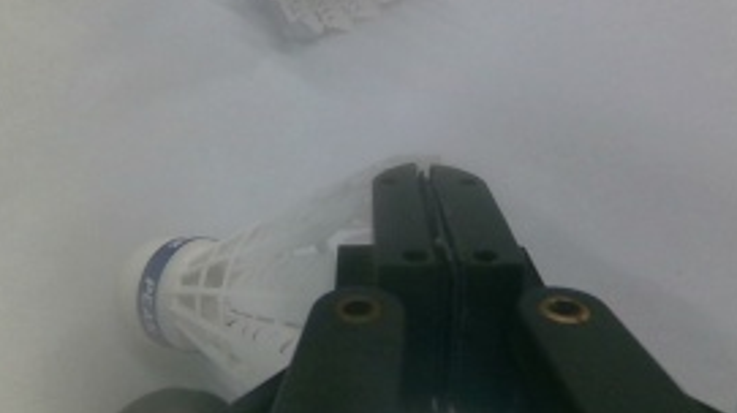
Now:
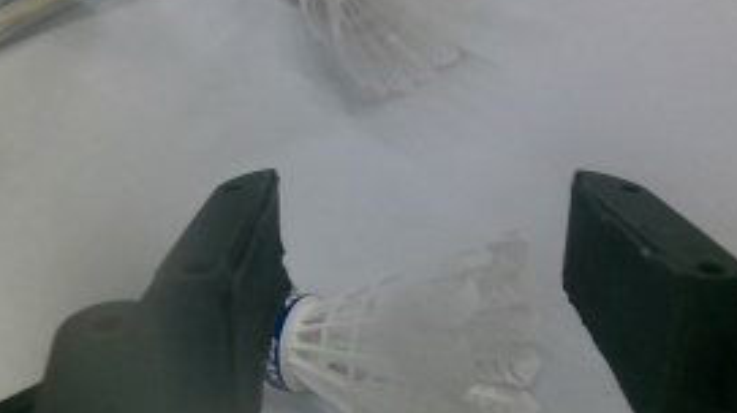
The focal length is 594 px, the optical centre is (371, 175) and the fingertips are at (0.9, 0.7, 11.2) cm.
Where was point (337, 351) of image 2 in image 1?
[212, 295]
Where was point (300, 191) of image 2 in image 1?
[213, 136]
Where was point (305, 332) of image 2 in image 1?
[188, 275]
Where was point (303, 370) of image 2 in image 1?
[183, 319]
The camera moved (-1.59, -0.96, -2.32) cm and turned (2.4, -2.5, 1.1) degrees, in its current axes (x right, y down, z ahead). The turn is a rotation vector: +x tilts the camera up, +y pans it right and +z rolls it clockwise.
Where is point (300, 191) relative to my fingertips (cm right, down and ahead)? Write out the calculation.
In image 1: (213, 136)
Lens distortion: small
Without the rotation = (213, 136) rotated by (-2.4, 2.5, -1.1) degrees = (240, 164)
Disparity in x = 240 - 300 = -60 px
Pixels from centre = 240 - 371 = -131 px
Depth = (focal length * move right - pixels from centre * move ahead) / disparity = (594 * (-1.59) - (-131) * (-2.32)) / (-60) = (-944.46 - 303.92) / (-60) = -1248.38 / (-60) = 20.8 cm
Right of the camera = (x - centre x) * depth / focal length = (300 - 371) * 20.8 / 594 = -2.5 cm
Down from the camera = (y - centre y) * depth / focal length = (191 - 175) * 20.8 / 594 = 0.6 cm
From the fingertips = (right, down, depth) - fingertips = (-2.5, 0.6, 20.8) - (0.9, 0.7, 11.2) = (-3.4, -0.1, 9.6) cm
Is that point where the fingertips would close? no
